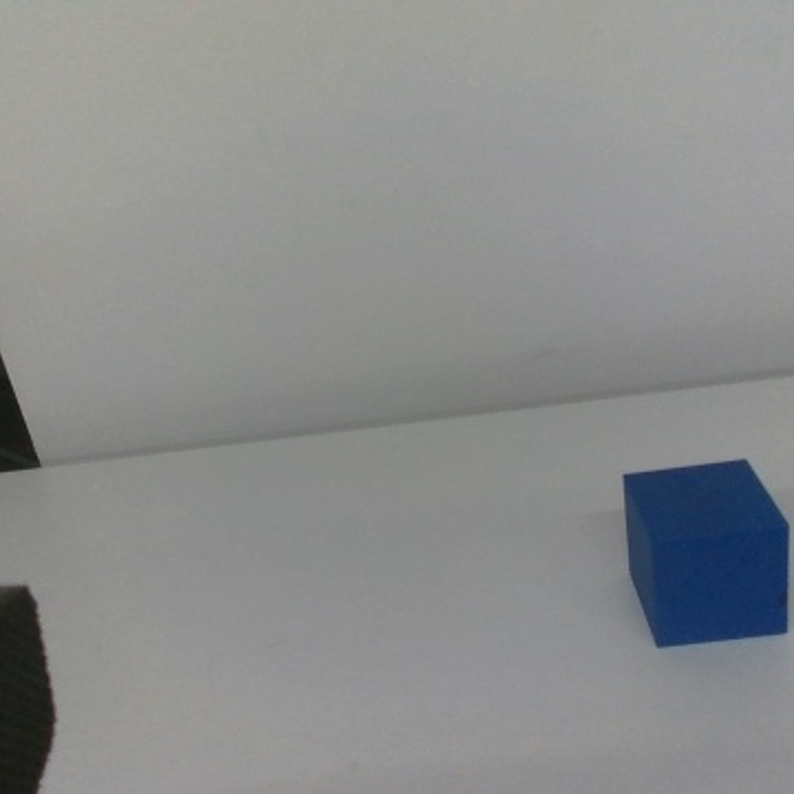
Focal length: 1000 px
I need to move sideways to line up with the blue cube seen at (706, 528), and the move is 0.115 m right.
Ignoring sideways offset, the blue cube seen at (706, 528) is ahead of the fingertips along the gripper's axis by 0.229 m.
